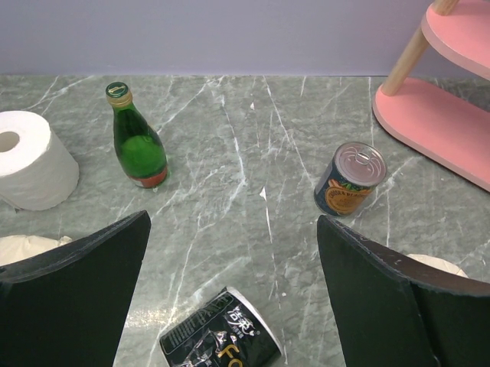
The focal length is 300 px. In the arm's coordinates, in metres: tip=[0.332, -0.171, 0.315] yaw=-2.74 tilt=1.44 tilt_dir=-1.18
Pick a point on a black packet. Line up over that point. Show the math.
Black packet: at (225, 334)
Spot straight below the gripper: (217, 303)
Offset right in the image ≈ 0.010 m
Offset up in the image ≈ -0.033 m
Image right, in the arm's axes = (cos(yaw), sin(yaw)) = (cos(-2.74), sin(-2.74)) = (-0.920, -0.391)
Image up, in the arm's axes = (-sin(yaw), cos(yaw)) = (0.391, -0.920)
Move = offset right * image right + offset up * image up = 0.010 * (-0.920, -0.391) + (-0.033) * (0.391, -0.920) = (-0.022, 0.026) m
Goal = tip + move = (0.332, -0.171) + (-0.022, 0.026) = (0.310, -0.145) m
Distance to move = sqrt((-0.022)^2 + 0.026^2) = 0.034 m
Lined up before moving (within 0.02 m)? 0.034 >= 0.02, so no
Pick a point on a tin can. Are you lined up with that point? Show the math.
Tin can: at (356, 170)
Spot straight below the gripper: (217, 303)
Offset right in the image ≈ 0.177 m
Offset up in the image ≈ 0.171 m
Image right, in the arm's axes = (cos(yaw), sin(yaw)) = (cos(-2.74), sin(-2.74)) = (-0.920, -0.391)
Image up, in the arm's axes = (-sin(yaw), cos(yaw)) = (0.391, -0.920)
Move = offset right * image right + offset up * image up = 0.177 * (-0.920, -0.391) + 0.171 * (0.391, -0.920) = (-0.096, -0.227) m
Goal = tip + move = (0.332, -0.171) + (-0.096, -0.227) = (0.236, -0.398) m
Distance to move = sqrt((-0.096)^2 + (-0.227)^2) = 0.246 m
Lined up (within 0.02 m)? 0.246 >= 0.02, so no
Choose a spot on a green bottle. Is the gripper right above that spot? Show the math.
Green bottle: at (140, 152)
Spot straight below the gripper: (217, 303)
Offset right in the image ≈ -0.117 m
Offset up in the image ≈ 0.189 m
Image right, in the arm's axes = (cos(yaw), sin(yaw)) = (cos(-2.74), sin(-2.74)) = (-0.920, -0.391)
Image up, in the arm's axes = (-sin(yaw), cos(yaw)) = (0.391, -0.920)
Move = offset right * image right + offset up * image up = -0.117 * (-0.920, -0.391) + 0.189 * (0.391, -0.920) = (0.182, -0.128) m
Goal = tip + move = (0.332, -0.171) + (0.182, -0.128) = (0.514, -0.299) m
Distance to move = sqrt(0.182^2 + (-0.128)^2) = 0.223 m
Lined up (within 0.02 m)? 0.223 >= 0.02, so no
